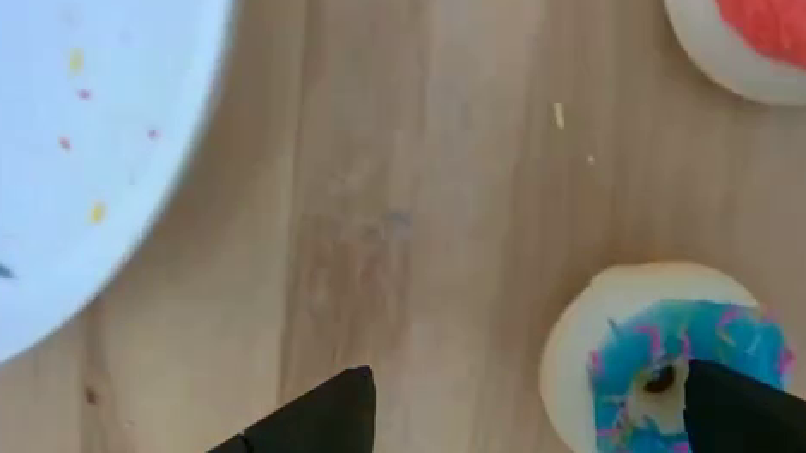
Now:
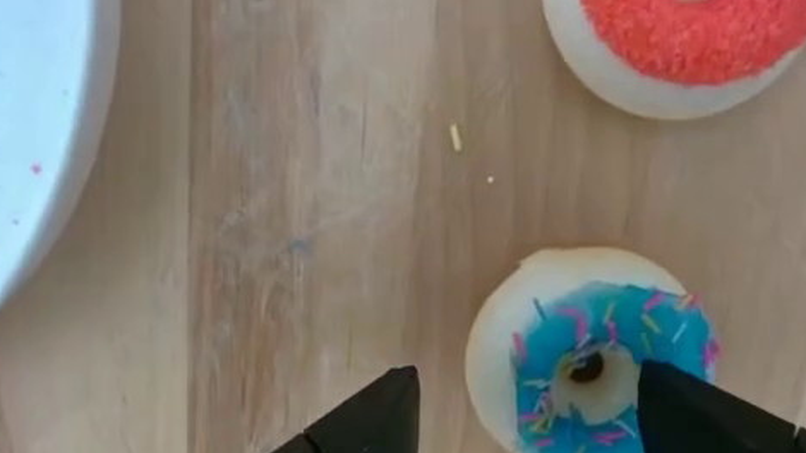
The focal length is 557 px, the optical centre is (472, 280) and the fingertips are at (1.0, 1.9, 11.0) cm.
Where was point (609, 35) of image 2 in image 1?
[735, 15]
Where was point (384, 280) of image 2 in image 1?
[479, 253]
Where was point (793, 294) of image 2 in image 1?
out of view
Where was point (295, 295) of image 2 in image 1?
[390, 267]
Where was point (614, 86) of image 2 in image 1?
[731, 68]
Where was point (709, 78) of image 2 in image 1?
out of view
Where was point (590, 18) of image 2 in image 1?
out of view
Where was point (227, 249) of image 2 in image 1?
[327, 216]
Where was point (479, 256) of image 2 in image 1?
[574, 240]
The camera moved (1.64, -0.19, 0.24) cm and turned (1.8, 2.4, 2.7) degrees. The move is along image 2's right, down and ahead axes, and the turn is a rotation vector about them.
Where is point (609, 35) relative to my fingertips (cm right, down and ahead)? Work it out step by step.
Same point in image 1: (735, 15)
Lens distortion: small
With the camera's turn undone = (735, 15) rotated by (-1.8, -2.4, -2.7) degrees = (692, 30)
Parallax in x = 692 − 609 = 83 px
Pixels from centre = 692 − 472 = 220 px
Depth = (focal length × move right − pixels from centre × move ahead) / parallax = (557 × 1.64 − 220 × 0.24) / 83 = (913.48 − 52.8) / 83 = 860.68 / 83 = 10.4 cm
Right of the camera = (x − centre x) × depth / focal length = (609 − 472) × 10.4 / 557 = 2.6 cm
Down from the camera = (y − centre y) × depth / focal length = (35 − 280) × 10.4 / 557 = -4.6 cm
From the fingertips = (right, down, depth) − fingertips = (2.6, -4.6, 10.4) − (1.0, 1.9, 11.0) = (1.6, -6.5, -0.6) cm
If I closed now, would that point be between the fingertips? no
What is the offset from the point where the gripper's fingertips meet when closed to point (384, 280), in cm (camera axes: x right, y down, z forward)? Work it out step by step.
Same point in image 1: (479, 253)
Lens distortion: small
With the camera's turn undone = (479, 253) rotated by (-1.8, -2.4, -2.7) degrees = (455, 271)
Parallax in x = 455 − 384 = 71 px
Pixels from centre = 455 − 472 = -17 px
Depth = (focal length × move right − pixels from centre × move ahead) / parallax = (557 × 1.64 − (-17) × 0.24) / 71 = (913.48 − (-4.08)) / 71 = 917.56 / 71 = 12.9 cm
Right of the camera = (x − centre x) × depth / focal length = (384 − 472) × 12.9 / 557 = -2.0 cm
Down from the camera = (y − centre y) × depth / focal length = (280 − 280) × 12.9 / 557 = 0.0 cm
From the fingertips = (right, down, depth) − fingertips = (-2.0, 0.0, 12.9) − (1.0, 1.9, 11.0) = (-3.0, -1.9, 1.9) cm
If I closed now, would that point be between the fingertips? no
